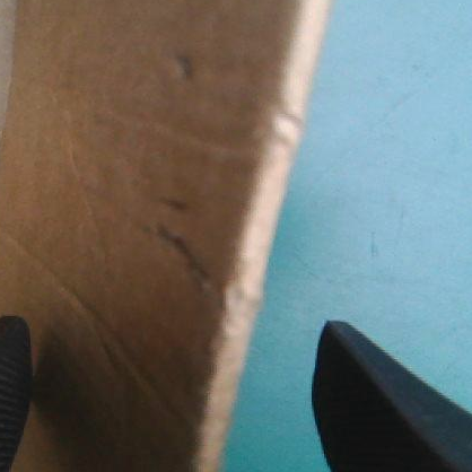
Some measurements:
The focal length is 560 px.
Prompt: How much does the wrist need to advance for the fingertips to be even with the smooth teal-green cover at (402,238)?
A) 0.03 m B) 0.05 m
Response: B)

Prompt: Does the smooth teal-green cover lie left or right of the jaws?
A) left B) right
Response: B)

